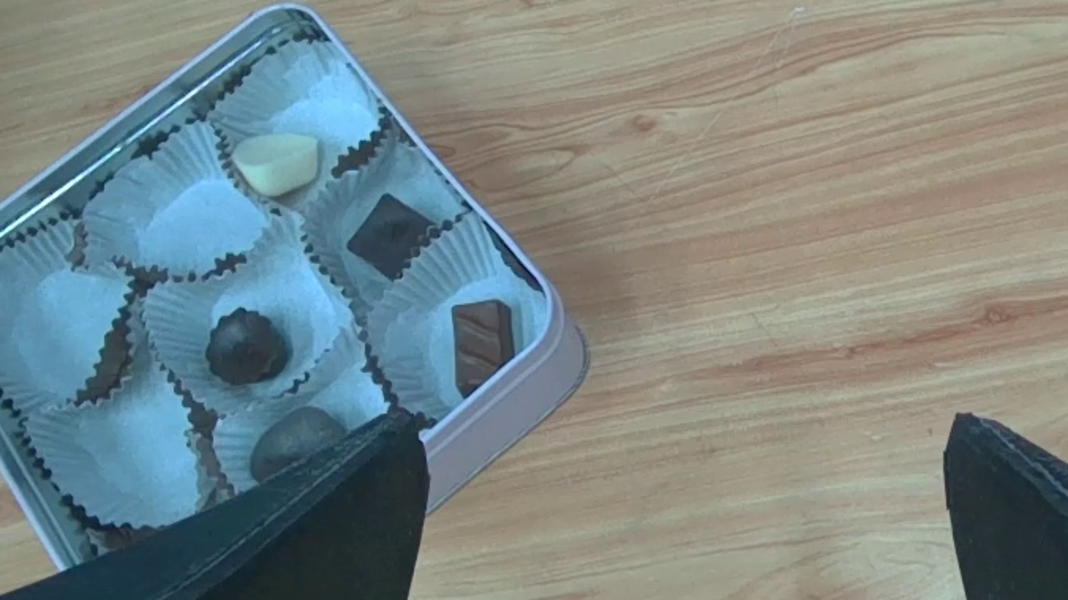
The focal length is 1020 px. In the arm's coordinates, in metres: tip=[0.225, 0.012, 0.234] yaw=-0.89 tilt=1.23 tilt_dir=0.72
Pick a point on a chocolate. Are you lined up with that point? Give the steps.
Chocolate: pixel (245, 341)
Spot straight below the gripper: (749, 588)
Gap right in the picture: about -0.186 m
Gap up in the picture: about 0.089 m
Picture right, in the arm's axes = (cos(yaw), sin(yaw)) = (cos(-0.89), sin(-0.89)) = (0.629, -0.777)
Picture up, in the arm's axes = (-sin(yaw), cos(yaw)) = (0.777, 0.629)
Move = gap right * picture right + gap up * picture up = -0.186 * (0.629, -0.777) + 0.089 * (0.777, 0.629) = (-0.048, 0.201) m
Target = tip + move = (0.225, 0.012) + (-0.048, 0.201) = (0.177, 0.213) m
Distance to move = sqrt((-0.048)^2 + 0.201^2) = 0.207 m
Lined up (within 0.02 m)? 0.207 >= 0.02, so no
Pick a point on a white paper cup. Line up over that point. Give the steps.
White paper cup: pixel (35, 310)
Spot straight below the gripper: (749, 588)
Gap right in the picture: about -0.272 m
Gap up in the picture: about 0.103 m
Picture right, in the arm's axes = (cos(yaw), sin(yaw)) = (cos(-0.89), sin(-0.89)) = (0.629, -0.777)
Picture up, in the arm's axes = (-sin(yaw), cos(yaw)) = (0.777, 0.629)
Move = gap right * picture right + gap up * picture up = -0.272 * (0.629, -0.777) + 0.103 * (0.777, 0.629) = (-0.091, 0.276) m
Target = tip + move = (0.225, 0.012) + (-0.091, 0.276) = (0.134, 0.288) m
Distance to move = sqrt((-0.091)^2 + 0.276^2) = 0.291 m
Already lined up (within 0.02 m)? 0.291 >= 0.02, so no
